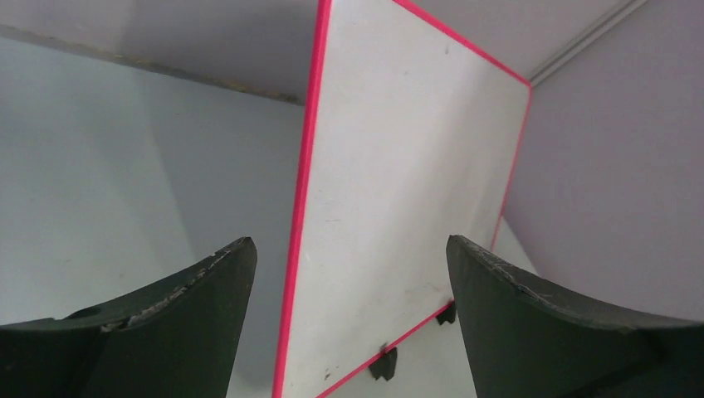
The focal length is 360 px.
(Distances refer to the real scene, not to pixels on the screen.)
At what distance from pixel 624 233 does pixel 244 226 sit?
77.1 cm

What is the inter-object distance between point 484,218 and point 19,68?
0.510 meters

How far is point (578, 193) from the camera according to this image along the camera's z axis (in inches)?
31.01

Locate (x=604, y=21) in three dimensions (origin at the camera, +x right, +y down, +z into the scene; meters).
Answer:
(0.521, -0.370, 0.736)

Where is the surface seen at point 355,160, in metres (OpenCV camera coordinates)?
(0.001, -0.026, 0.236)

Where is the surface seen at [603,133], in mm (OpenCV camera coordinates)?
(531, -142, 756)

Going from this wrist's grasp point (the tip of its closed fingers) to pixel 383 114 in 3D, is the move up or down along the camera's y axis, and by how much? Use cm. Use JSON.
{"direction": "up", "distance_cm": 7.7}

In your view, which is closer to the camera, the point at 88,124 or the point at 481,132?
the point at 88,124

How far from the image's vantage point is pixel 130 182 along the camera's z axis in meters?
0.304

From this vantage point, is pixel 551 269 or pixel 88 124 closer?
pixel 88 124

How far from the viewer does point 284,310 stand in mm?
226

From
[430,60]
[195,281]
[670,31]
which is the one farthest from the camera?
[670,31]

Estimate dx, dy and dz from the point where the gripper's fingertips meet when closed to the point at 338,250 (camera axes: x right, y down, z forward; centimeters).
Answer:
(-1.0, 1.7, 10.0)

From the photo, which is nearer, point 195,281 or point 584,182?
point 195,281

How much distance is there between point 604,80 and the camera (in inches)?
29.60

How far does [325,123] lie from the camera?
20.5 centimetres

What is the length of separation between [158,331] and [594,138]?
0.905 meters

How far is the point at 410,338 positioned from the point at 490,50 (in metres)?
0.552

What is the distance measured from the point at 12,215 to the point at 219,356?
23.0cm

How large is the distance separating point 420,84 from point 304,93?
0.332 meters

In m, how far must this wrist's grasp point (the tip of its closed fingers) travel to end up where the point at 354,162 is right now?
0.097

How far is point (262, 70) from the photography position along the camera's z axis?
49.2 cm

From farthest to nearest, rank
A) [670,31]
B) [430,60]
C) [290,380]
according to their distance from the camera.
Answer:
[670,31] → [430,60] → [290,380]

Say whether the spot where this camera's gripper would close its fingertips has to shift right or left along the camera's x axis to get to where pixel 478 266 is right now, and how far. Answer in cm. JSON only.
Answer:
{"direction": "right", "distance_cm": 4.1}

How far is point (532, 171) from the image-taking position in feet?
2.782

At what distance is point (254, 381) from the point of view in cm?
28.1

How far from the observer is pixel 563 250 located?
2.650 ft
